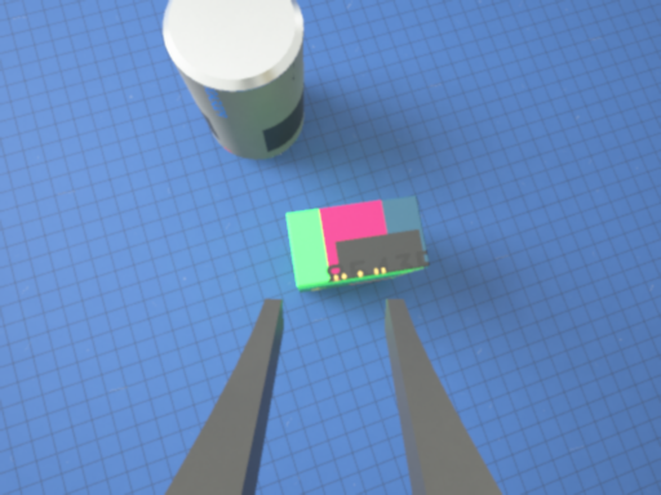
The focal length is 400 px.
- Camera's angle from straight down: 9°
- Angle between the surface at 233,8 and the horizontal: 0°
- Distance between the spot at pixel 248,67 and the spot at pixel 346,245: 105 millimetres
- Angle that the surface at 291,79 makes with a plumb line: 0°
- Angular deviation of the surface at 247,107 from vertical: 0°
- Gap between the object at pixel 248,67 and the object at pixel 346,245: 67 millimetres
